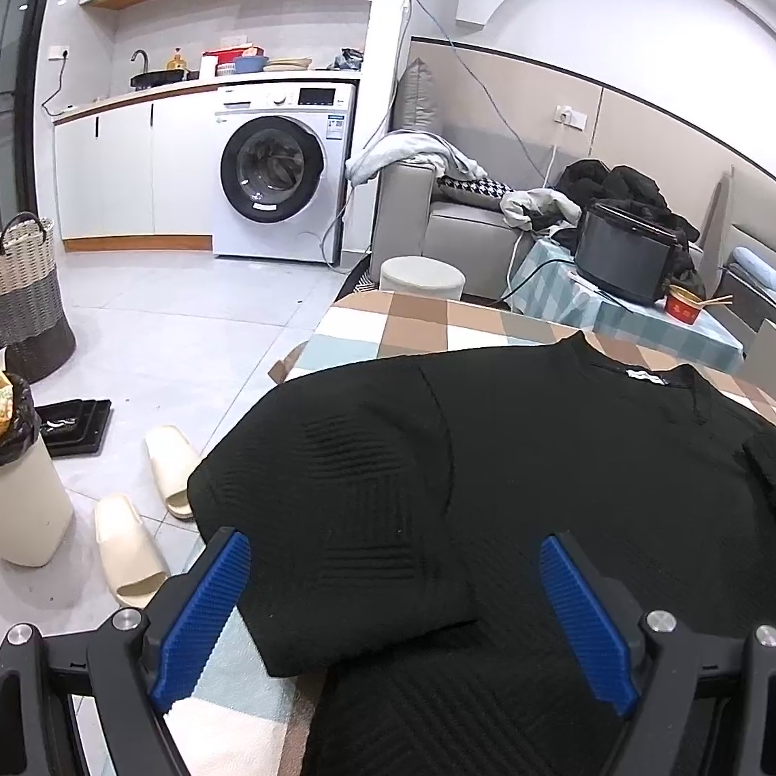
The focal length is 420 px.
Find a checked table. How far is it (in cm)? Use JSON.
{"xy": [397, 326], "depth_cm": 42.7}
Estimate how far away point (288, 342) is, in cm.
127.3
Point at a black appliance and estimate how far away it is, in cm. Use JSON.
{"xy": [629, 258], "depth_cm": 89.2}
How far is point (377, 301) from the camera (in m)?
0.474
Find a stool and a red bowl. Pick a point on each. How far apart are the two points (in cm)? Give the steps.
Stool: pixel (421, 278), depth ≈ 130.3 cm
Red bowl: pixel (686, 305), depth ≈ 91.0 cm
Difference across the image ≈ 72.5 cm
Depth difference = 130.3 - 91.0 = 39.3 cm
Straight-line distance = √(difference across the image² + depth difference²) = √(72.5² + 39.3²) = 82.5 cm
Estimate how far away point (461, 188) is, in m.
1.486
